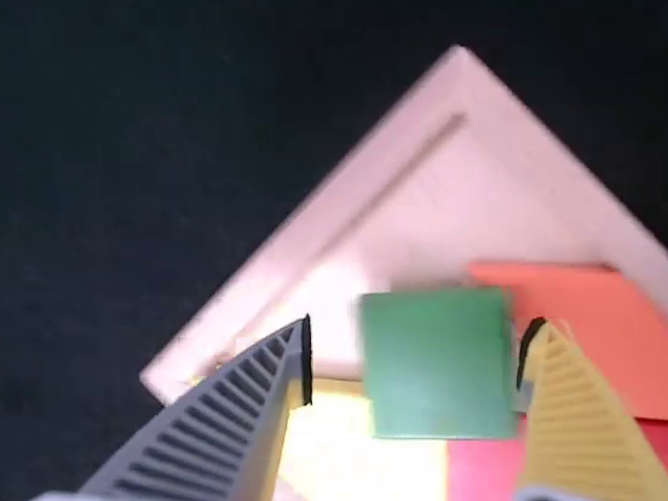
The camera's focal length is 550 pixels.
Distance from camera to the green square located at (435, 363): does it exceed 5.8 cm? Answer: Yes
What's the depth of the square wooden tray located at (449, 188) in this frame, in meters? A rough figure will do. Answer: 0.14 m
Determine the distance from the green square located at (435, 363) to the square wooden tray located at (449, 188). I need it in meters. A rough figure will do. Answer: 0.04 m
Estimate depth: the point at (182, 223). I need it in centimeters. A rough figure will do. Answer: 16 cm
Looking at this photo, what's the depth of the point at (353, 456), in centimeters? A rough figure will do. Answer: 15 cm
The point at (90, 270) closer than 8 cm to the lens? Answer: No
